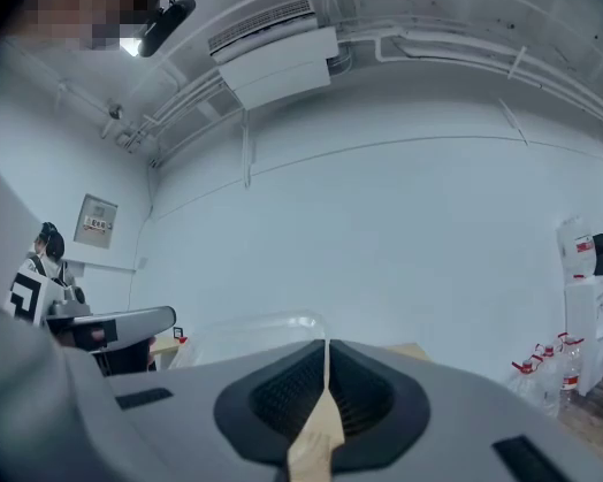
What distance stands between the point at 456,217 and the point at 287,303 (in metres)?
1.273

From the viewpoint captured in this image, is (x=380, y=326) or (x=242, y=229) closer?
(x=380, y=326)

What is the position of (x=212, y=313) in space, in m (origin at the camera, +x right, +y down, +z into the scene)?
(-0.762, 0.590, 1.328)

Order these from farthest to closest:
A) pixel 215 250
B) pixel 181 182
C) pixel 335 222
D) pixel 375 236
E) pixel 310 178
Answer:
1. pixel 181 182
2. pixel 215 250
3. pixel 310 178
4. pixel 335 222
5. pixel 375 236

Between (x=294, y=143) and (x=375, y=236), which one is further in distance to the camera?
(x=294, y=143)

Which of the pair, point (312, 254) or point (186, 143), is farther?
point (186, 143)

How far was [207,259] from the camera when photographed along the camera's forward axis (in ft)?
4.887

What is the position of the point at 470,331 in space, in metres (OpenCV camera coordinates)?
(0.990, 0.532, 0.658)

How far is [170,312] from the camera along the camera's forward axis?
16.0 centimetres

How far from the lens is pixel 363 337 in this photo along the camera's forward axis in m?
0.888

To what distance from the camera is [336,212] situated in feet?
3.848

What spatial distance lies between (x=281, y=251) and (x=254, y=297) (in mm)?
389

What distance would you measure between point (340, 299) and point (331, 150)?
1160mm

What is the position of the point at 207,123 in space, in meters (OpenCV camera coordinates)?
(-1.280, -1.565, 2.010)

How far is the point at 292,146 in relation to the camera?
1505 millimetres

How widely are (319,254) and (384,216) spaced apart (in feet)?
1.646

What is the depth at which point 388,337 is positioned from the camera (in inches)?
32.97

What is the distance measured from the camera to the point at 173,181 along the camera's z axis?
2.107 meters

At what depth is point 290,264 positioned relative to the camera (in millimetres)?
1189

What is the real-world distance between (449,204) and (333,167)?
885 mm

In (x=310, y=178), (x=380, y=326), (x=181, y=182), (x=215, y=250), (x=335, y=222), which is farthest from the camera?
(x=181, y=182)

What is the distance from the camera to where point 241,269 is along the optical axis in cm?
132.7

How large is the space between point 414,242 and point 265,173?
1.322 metres
